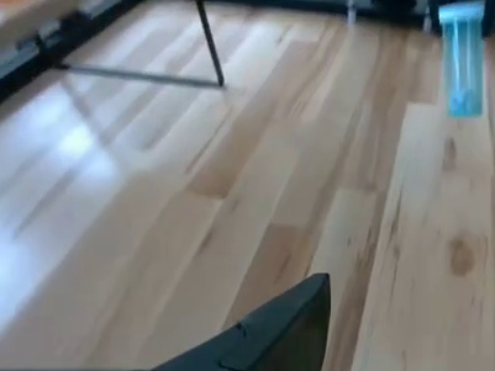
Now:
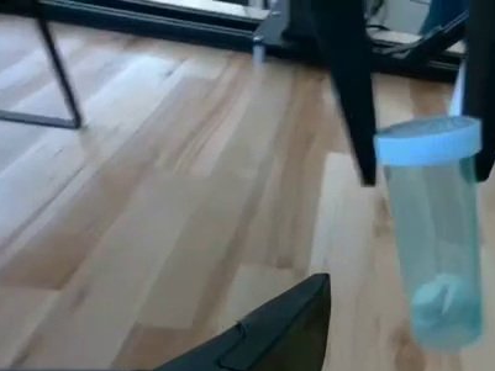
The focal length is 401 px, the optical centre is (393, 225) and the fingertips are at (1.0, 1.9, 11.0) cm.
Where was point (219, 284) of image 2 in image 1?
[323, 200]
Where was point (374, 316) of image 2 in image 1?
[436, 228]
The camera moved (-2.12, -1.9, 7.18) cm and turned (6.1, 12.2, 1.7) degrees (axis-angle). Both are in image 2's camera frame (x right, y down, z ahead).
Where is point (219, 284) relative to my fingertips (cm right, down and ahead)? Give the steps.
Same point in image 1: (323, 200)
Lens distortion: small
Without the rotation = (323, 200) rotated by (-6.1, -12.2, -1.7) degrees = (230, 246)
Shift in y = 246 - 284 = -38 px
Pixels from centre = 246 - 225 = 21 px
Depth = (focal length × move down - pixels from centre × move ahead) / shift = (401 × (-1.9) - 21 × 7.18) / (-38) = (-761.9 - 150.78) / (-38) = -912.68 / (-38) = 24.0 cm
Right of the camera = (x - centre x) × depth / focal length = (219 - 393) × 24.0 / 401 = -10.4 cm
Down from the camera = (y - centre y) × depth / focal length = (284 - 225) × 24.0 / 401 = 3.5 cm
Offset = (right, down, depth) - fingertips = (-10.4, 3.5, 24.0) - (1.0, 1.9, 11.0) = (-11.4, 1.6, 13.0) cm
If I closed now, would that point be between the fingertips? no
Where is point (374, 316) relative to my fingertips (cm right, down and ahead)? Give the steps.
Same point in image 1: (436, 228)
Lens distortion: small
Without the rotation = (436, 228) rotated by (-6.1, -12.2, -1.7) degrees = (351, 271)
Shift in y = 271 - 316 = -45 px
Pixels from centre = 271 - 225 = 46 px
Depth = (focal length × move down - pixels from centre × move ahead) / shift = (401 × (-1.9) - 46 × 7.18) / (-45) = (-761.9 - 330.28) / (-45) = -1092.18 / (-45) = 24.3 cm
Right of the camera = (x - centre x) × depth / focal length = (374 - 393) × 24.3 / 401 = -1.2 cm
Down from the camera = (y - centre y) × depth / focal length = (316 - 225) × 24.3 / 401 = 5.5 cm
Offset = (right, down, depth) - fingertips = (-1.2, 5.5, 24.3) - (1.0, 1.9, 11.0) = (-2.2, 3.6, 13.3) cm
If I closed now, would that point be between the fingertips? no
